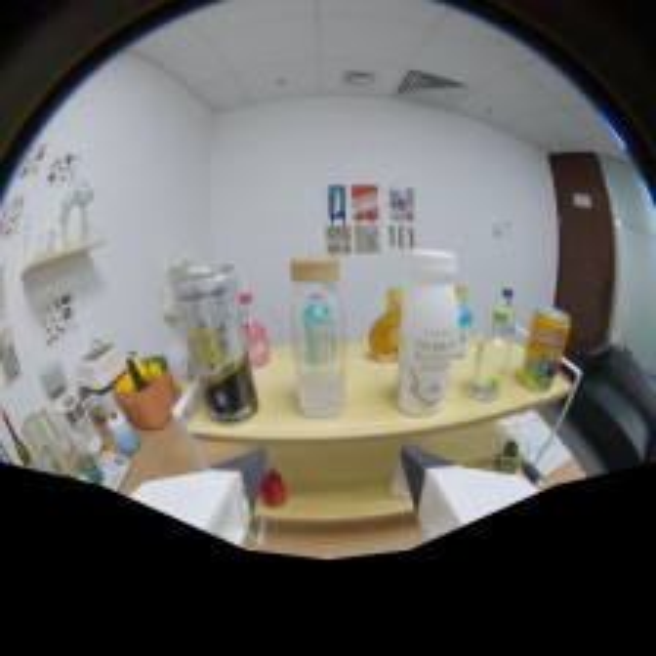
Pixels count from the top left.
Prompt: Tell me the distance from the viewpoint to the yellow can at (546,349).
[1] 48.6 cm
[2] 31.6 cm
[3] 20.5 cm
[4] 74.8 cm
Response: [3] 20.5 cm

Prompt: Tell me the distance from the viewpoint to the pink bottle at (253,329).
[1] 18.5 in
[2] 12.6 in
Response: [2] 12.6 in

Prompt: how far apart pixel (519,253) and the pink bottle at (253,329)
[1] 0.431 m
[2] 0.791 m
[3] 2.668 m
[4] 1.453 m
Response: [3] 2.668 m

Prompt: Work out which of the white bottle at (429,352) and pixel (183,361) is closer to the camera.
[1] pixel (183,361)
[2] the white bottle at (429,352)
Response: [2] the white bottle at (429,352)

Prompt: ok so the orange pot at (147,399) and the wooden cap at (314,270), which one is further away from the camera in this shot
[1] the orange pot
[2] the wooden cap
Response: [1] the orange pot

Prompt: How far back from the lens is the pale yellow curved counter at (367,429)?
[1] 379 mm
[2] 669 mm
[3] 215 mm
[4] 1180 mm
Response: [3] 215 mm

